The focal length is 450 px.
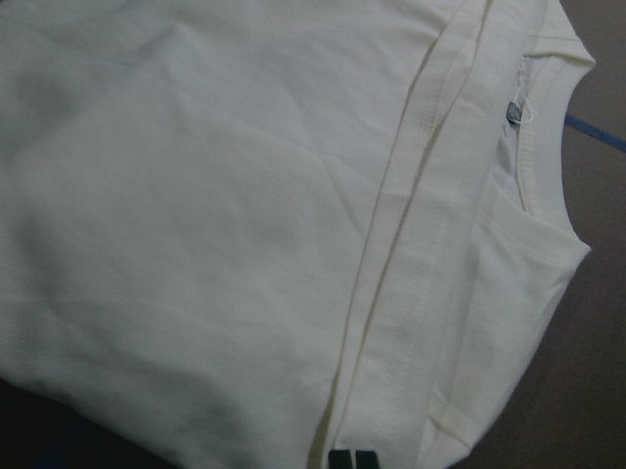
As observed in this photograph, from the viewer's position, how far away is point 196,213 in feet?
0.623

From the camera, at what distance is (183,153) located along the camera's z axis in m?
0.202

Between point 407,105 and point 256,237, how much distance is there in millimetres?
135

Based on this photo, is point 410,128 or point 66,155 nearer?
point 66,155

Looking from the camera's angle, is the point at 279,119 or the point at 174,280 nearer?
the point at 174,280

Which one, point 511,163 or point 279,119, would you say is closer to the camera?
point 279,119

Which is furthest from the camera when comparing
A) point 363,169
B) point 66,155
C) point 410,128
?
point 410,128

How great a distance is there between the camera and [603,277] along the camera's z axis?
0.246m

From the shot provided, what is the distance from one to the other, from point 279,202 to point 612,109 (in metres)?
0.262

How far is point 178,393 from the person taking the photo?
0.547 ft

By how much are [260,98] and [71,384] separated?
0.520ft

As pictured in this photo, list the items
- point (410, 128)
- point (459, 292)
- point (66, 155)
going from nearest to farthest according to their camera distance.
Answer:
point (66, 155)
point (459, 292)
point (410, 128)

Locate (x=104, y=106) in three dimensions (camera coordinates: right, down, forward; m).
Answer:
(-0.095, -0.058, 0.205)

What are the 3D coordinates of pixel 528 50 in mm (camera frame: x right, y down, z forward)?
(156, -133, 328)

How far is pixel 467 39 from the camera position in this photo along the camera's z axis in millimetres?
307

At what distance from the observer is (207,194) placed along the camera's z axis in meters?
0.196

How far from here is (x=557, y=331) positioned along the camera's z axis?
224mm

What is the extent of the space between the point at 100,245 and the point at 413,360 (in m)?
0.132

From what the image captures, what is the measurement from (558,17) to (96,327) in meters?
0.395

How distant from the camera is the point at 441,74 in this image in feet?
0.935

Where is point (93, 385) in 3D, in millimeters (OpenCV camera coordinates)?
(-81, 56, 165)

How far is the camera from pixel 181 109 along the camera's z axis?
0.703 ft

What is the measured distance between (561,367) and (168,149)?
0.687ft
